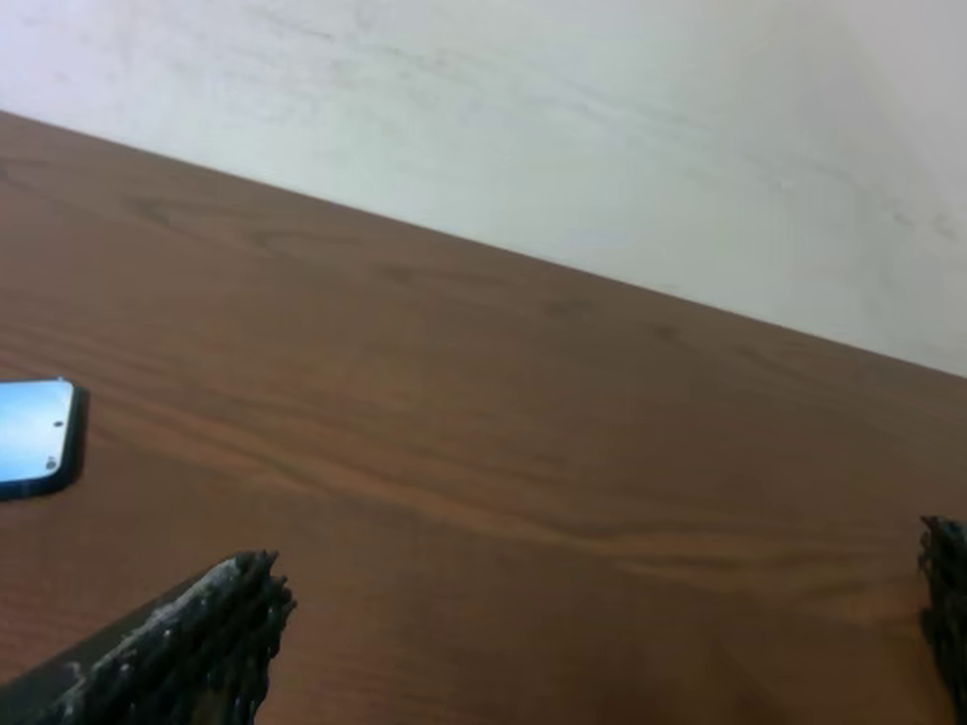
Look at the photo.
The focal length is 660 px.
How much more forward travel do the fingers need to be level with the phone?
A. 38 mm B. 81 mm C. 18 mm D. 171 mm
D.
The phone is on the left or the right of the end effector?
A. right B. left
B.
